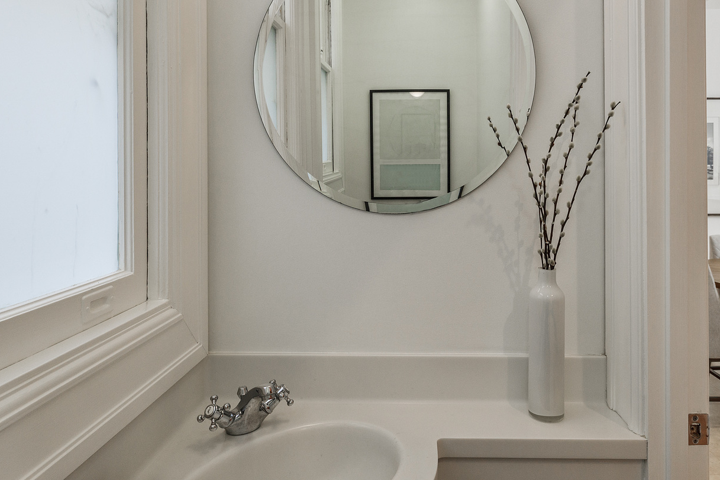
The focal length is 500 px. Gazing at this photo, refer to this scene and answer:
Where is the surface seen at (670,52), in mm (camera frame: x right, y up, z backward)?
(607, 366, -898)

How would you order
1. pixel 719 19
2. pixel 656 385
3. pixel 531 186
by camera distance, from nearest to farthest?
pixel 656 385
pixel 531 186
pixel 719 19

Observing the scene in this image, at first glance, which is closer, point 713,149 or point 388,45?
point 388,45

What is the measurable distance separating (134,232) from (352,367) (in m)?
0.58

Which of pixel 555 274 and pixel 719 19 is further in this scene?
pixel 719 19

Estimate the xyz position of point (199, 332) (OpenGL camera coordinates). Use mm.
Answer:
(-365, -208, -1242)

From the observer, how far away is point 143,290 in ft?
3.57

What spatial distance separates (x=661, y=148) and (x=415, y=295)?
64cm

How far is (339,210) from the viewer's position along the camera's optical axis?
4.08ft

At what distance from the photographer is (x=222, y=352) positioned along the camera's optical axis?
1.31 meters

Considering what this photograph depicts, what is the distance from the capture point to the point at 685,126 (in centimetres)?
91

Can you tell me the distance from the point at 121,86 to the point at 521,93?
33.8 inches

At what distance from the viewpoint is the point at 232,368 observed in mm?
1308

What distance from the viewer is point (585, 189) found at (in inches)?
45.5

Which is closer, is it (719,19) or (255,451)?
(255,451)

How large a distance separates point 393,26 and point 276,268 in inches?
25.8

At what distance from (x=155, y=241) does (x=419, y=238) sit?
58 cm

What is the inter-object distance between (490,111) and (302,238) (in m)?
0.55

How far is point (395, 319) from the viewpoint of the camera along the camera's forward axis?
1258mm

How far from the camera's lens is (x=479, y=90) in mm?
1169

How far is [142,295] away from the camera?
1.09 metres

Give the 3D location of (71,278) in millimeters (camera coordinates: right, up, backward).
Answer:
(-473, -57, -902)

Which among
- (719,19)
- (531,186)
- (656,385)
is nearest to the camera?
(656,385)
